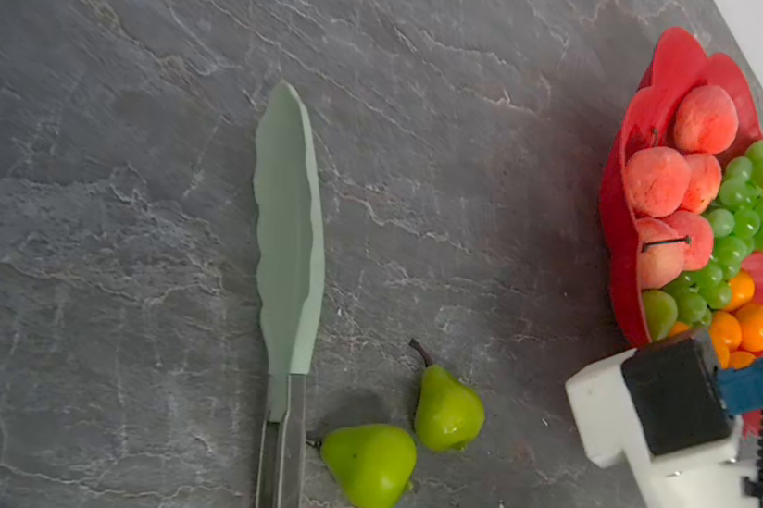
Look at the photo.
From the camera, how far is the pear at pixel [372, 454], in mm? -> 225mm
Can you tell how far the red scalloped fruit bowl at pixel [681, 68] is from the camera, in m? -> 0.402m
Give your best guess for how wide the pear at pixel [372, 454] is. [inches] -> 1.2in
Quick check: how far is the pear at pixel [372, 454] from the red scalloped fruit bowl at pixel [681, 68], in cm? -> 32.0cm
